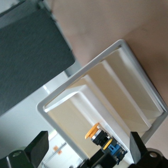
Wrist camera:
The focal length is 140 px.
Relative to the jaws, the side-to-side position of the yellow button at pixel x=103, y=136 is 2.2 centimeters to the right.
The yellow button at pixel x=103, y=136 is at a depth of 25.9 centimeters.
